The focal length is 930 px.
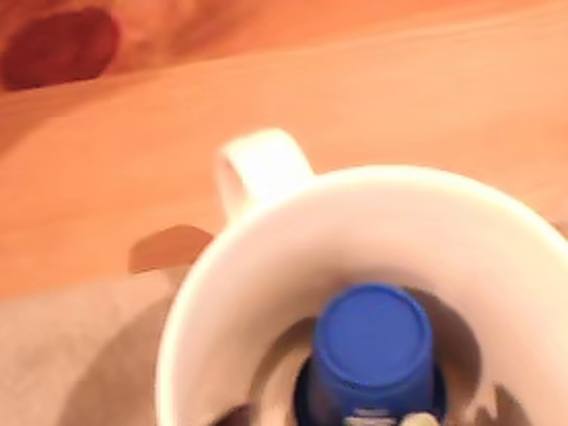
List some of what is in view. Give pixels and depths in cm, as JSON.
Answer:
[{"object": "cup", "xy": [540, 278], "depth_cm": 17.1}]

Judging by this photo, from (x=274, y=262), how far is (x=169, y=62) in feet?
0.40

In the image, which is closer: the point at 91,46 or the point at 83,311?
the point at 83,311

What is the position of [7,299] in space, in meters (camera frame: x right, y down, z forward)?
(-0.065, 0.021, 0.229)

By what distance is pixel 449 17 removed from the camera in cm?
29.6

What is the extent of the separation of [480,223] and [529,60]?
0.13 m

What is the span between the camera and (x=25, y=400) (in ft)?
0.73

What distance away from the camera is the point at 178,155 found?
10.58 inches

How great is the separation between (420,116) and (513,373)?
11.1cm

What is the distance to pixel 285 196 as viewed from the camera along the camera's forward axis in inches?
6.74

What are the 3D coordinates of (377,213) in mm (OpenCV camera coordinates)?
(18, 0, 180)

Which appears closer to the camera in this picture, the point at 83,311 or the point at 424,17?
the point at 83,311

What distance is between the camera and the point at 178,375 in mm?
157

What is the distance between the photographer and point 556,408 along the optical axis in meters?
0.17

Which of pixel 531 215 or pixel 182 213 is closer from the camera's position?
pixel 531 215

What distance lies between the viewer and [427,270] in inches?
7.48

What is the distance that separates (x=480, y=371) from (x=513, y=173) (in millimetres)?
88

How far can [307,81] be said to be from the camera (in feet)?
0.93
